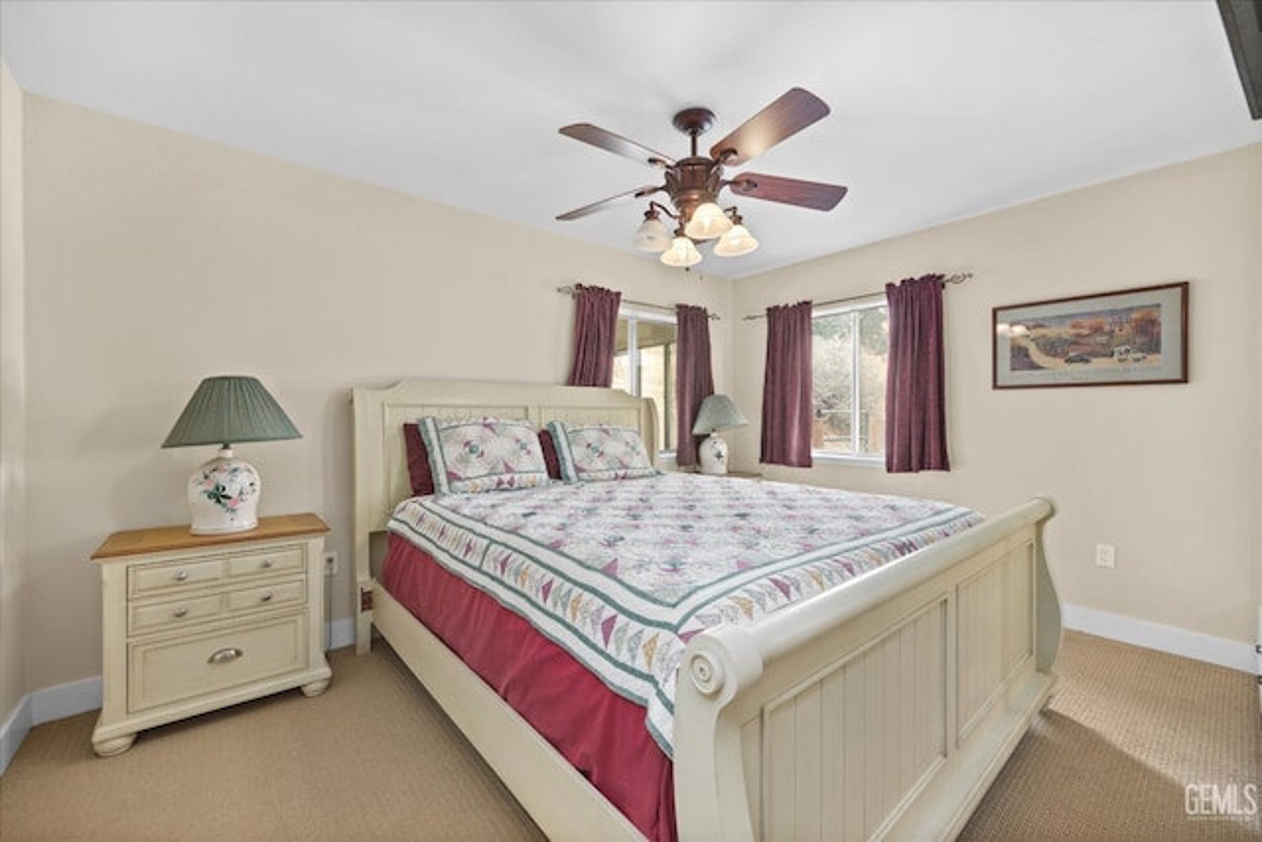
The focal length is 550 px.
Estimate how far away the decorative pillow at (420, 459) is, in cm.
287.3
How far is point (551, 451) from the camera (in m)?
3.33
